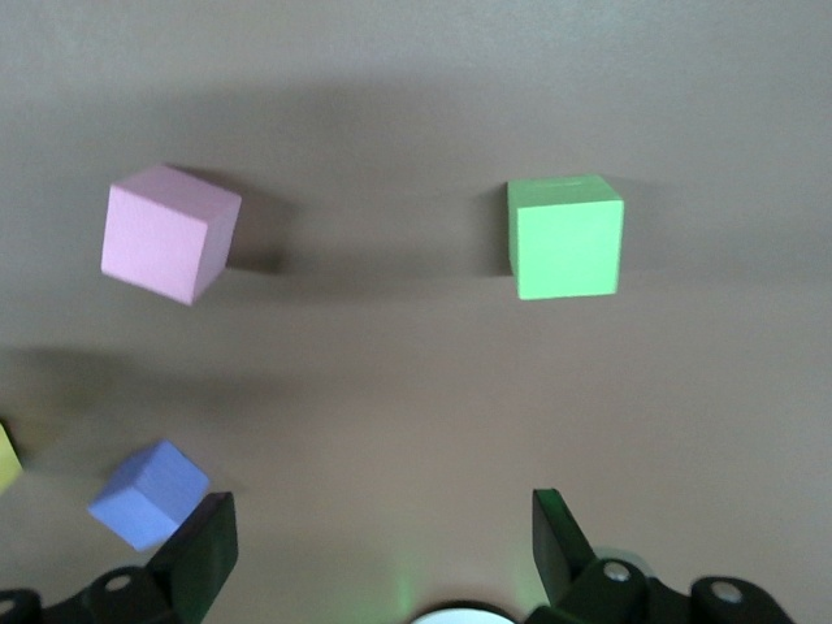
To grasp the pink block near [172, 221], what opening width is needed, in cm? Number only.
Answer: 8
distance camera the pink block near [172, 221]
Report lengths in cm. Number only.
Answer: 30
